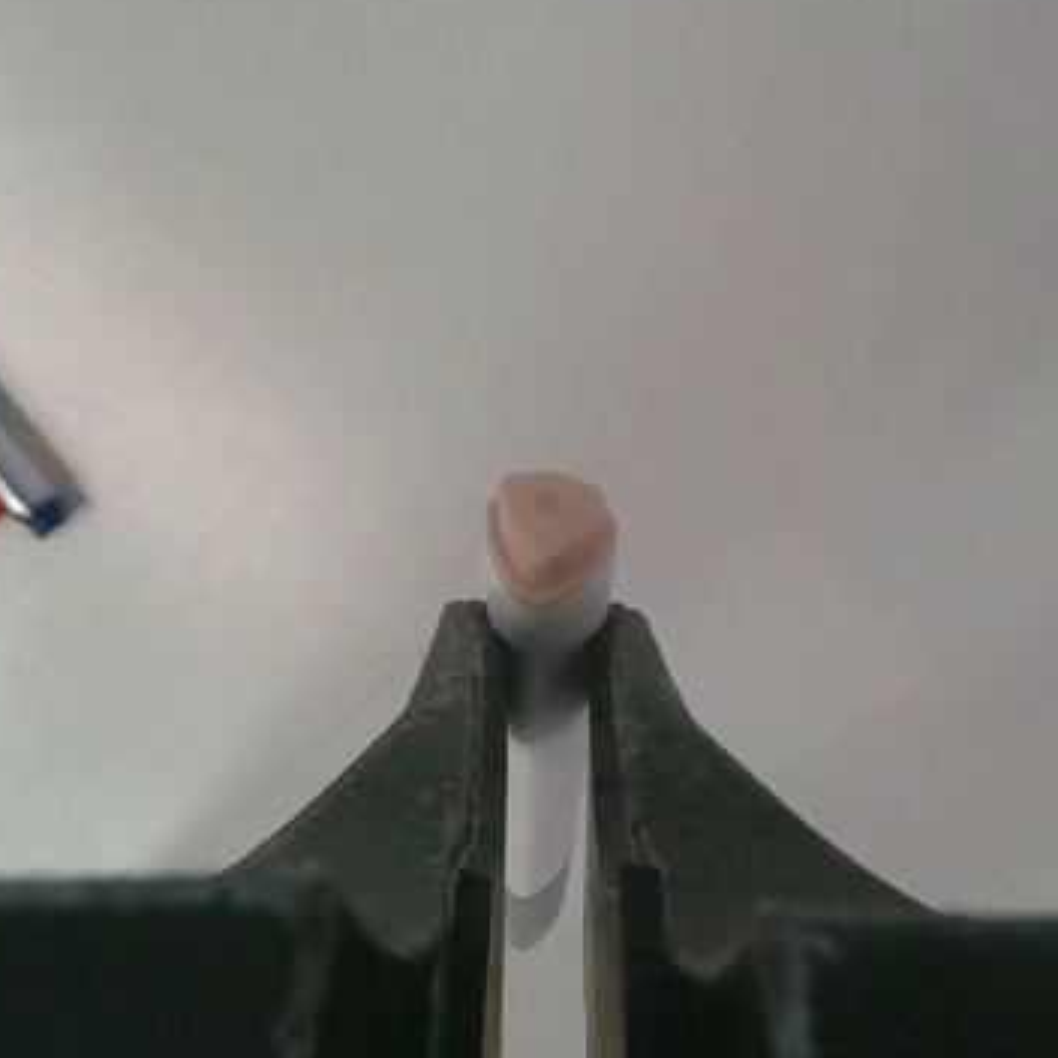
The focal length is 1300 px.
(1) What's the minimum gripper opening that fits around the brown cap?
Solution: 0.012 meters
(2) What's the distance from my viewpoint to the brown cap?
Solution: 0.121 meters
